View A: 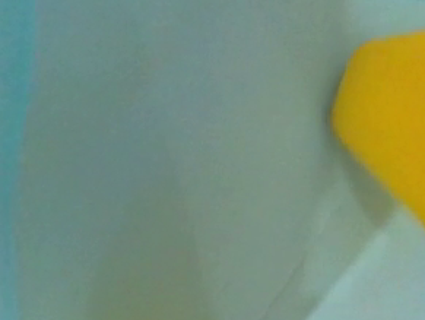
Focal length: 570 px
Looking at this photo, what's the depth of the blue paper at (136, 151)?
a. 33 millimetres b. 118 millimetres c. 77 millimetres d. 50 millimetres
c. 77 millimetres
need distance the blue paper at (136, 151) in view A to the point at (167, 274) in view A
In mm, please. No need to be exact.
19 millimetres
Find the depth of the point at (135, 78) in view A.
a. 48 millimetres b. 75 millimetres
b. 75 millimetres
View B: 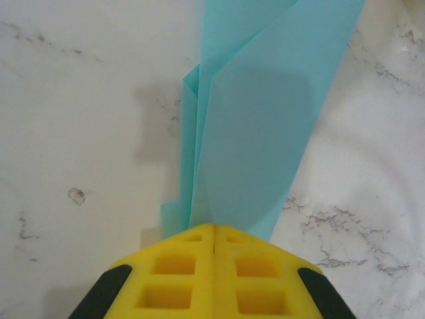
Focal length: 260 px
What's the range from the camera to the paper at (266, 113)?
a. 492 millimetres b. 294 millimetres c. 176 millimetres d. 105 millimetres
d. 105 millimetres
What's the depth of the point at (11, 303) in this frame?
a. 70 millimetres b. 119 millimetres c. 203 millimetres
a. 70 millimetres
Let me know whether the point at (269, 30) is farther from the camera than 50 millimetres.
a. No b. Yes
b. Yes
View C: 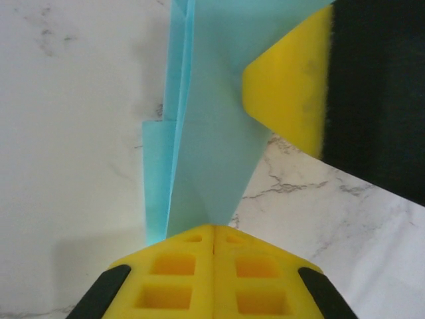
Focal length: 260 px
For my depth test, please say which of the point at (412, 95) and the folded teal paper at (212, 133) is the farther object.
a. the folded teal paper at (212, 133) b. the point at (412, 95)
a. the folded teal paper at (212, 133)
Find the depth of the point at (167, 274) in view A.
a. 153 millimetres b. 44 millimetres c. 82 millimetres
c. 82 millimetres
